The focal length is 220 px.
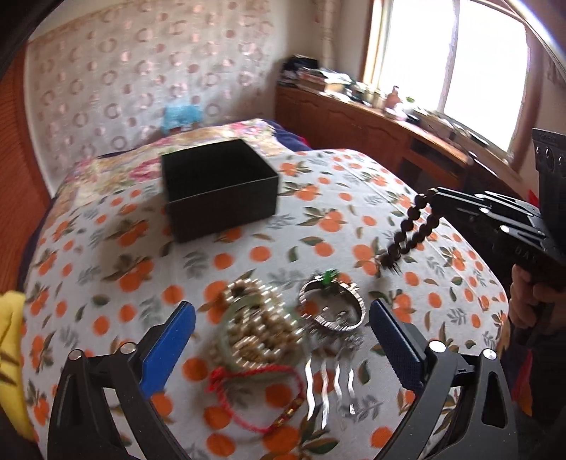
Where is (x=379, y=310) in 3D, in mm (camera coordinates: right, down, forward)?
(48, 35, 96)

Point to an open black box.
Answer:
(219,188)

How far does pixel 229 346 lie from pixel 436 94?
1946 mm

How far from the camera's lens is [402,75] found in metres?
1.220

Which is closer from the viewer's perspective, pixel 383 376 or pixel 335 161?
pixel 383 376

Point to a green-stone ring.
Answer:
(331, 274)

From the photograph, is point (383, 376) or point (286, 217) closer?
point (383, 376)

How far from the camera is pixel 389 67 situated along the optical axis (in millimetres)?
1278

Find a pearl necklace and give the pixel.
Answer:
(255,328)

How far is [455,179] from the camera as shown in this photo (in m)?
0.887

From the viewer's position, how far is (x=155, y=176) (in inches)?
32.79

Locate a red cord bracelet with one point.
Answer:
[255, 396]

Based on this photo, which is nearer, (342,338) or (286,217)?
(342,338)

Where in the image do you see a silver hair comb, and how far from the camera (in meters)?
[324,394], 0.136 meters

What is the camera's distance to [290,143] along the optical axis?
3.876 feet

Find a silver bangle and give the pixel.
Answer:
(332, 308)

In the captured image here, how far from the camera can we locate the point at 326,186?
1.090ft

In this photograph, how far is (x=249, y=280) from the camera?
19.5cm

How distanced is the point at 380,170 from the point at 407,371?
1.399 ft

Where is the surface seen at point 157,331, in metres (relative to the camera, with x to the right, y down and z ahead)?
(-0.053, 0.039, 0.076)

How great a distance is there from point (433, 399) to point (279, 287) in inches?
6.70

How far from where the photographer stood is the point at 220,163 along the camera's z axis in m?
0.301

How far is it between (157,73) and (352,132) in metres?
1.704
